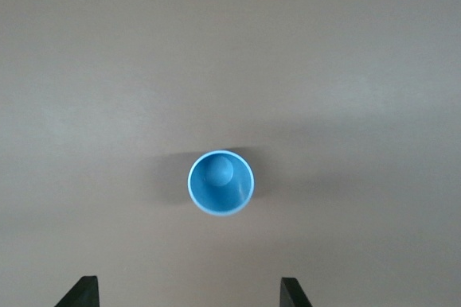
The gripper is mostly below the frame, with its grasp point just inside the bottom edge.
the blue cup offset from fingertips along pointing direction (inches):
12.0
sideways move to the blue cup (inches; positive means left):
-1.1
